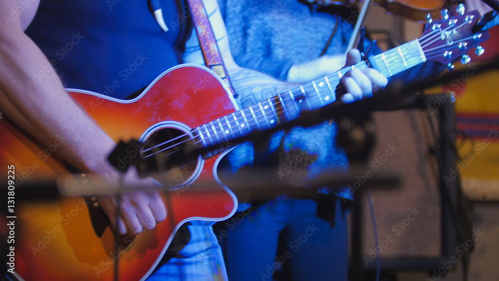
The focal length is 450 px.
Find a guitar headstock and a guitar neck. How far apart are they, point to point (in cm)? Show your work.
Guitar headstock: pixel (452, 38), depth ≈ 78.8 cm
Guitar neck: pixel (302, 98), depth ≈ 80.8 cm
Difference across the image ≈ 27.8 cm
Depth difference = 80.8 - 78.8 = 2.0 cm
Straight-line distance = √(difference across the image² + depth difference²) = √(27.8² + 2.0²) = 27.9 cm
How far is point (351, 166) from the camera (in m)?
0.862
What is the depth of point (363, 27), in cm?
86.5
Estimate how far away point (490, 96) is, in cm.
96.5
